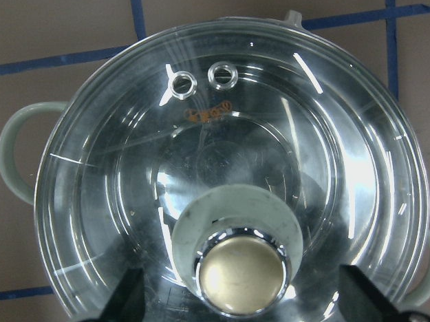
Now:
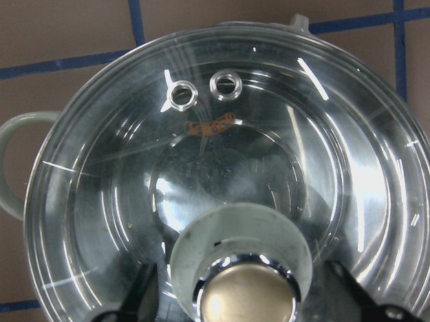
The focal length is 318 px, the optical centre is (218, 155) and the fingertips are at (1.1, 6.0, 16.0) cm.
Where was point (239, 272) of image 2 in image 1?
[234, 244]
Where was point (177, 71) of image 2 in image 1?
[177, 64]
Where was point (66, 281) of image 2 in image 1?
[75, 266]
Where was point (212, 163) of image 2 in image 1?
[211, 153]
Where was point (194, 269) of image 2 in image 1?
[193, 245]
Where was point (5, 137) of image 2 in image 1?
[16, 125]
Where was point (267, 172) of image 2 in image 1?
[264, 162]
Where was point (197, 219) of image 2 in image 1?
[196, 200]
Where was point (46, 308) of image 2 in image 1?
[58, 292]
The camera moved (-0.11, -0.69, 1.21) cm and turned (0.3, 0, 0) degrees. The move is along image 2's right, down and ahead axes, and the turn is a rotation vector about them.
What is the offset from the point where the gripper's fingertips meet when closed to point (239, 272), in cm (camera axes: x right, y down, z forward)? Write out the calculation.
In image 1: (234, 244)
Lens distortion: small
With the camera's turn undone = (234, 244) rotated by (-0.3, 0, 0) degrees = (234, 246)
Shift in y = 246 − 272 = -26 px
Pixels from centre = 246 − 155 = 91 px
Depth = (focal length × move down − pixels from centre × move ahead) / shift = (318 × (-0.69) − 91 × 1.21) / (-26) = (-219.42 − 110.11) / (-26) = -329.53 / (-26) = 12.7 cm
Right of the camera = (x − centre x) × depth / focal length = (239 − 218) × 12.7 / 318 = 0.8 cm
Down from the camera = (y − centre y) × depth / focal length = (272 − 155) × 12.7 / 318 = 4.7 cm
Offset = (right, down, depth) − fingertips = (0.8, 4.7, 12.7) − (1.1, 6.0, 16.0) = (-0.3, -1.3, -3.3) cm
If I closed now, would that point be between the fingertips? maybe
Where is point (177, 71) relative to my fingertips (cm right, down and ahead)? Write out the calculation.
In image 1: (177, 64)
Lens distortion: small
With the camera's turn undone = (177, 64) rotated by (-0.3, 0, 0) degrees = (177, 66)
Shift in y = 66 − 71 = -5 px, too small to triangulate
Depth ≈ 18.2 cm
Right of the camera = (x − centre x) × depth / focal length = (177 − 218) × 18.2 / 318 = -2.3 cm
Down from the camera = (y − centre y) × depth / focal length = (71 − 155) × 18.2 / 318 = -4.8 cm
Offset = (right, down, depth) − fingertips = (-2.3, -4.8, 18.2) − (1.1, 6.0, 16.0) = (-3.4, -10.8, 2.2) cm
If I closed now, would that point be between the fingertips? no
